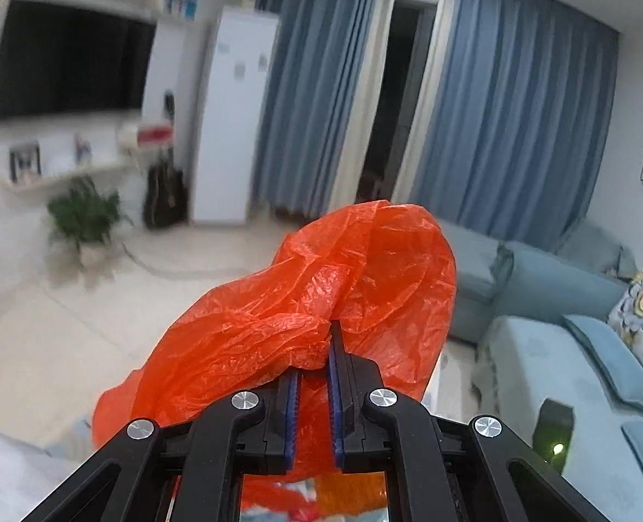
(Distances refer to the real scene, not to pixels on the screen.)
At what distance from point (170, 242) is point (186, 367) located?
2.348 meters

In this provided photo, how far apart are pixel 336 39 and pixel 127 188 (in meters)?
1.946

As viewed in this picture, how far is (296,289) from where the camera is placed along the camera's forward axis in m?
0.121

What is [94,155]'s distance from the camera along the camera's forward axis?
5.332 ft

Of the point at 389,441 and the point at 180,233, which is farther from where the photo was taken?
the point at 180,233

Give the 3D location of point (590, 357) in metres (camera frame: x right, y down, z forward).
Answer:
(1.047, 0.388, 0.954)

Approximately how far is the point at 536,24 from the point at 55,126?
337.6cm

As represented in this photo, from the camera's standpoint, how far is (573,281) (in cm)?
121.7

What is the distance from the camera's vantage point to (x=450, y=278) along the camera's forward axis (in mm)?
141

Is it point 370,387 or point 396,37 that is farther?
point 396,37

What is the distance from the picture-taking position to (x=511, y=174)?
7.431 feet

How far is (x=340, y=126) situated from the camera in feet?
8.095

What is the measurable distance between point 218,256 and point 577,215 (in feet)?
9.310

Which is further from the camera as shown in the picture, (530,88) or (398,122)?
(398,122)

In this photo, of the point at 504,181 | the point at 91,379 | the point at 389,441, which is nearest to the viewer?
the point at 389,441

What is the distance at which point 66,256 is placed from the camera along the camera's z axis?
159.4 centimetres

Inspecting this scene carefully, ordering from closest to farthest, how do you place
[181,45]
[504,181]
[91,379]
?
[91,379]
[181,45]
[504,181]

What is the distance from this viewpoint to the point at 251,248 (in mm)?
2426

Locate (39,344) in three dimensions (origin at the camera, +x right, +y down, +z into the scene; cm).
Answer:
(-123.6, 38.1, 105.3)

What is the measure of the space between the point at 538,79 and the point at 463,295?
187.2 cm

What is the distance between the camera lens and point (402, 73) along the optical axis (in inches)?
95.29

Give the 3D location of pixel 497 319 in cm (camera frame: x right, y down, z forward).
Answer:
(81.9, 27.9, 139.2)

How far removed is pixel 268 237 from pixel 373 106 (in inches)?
52.63
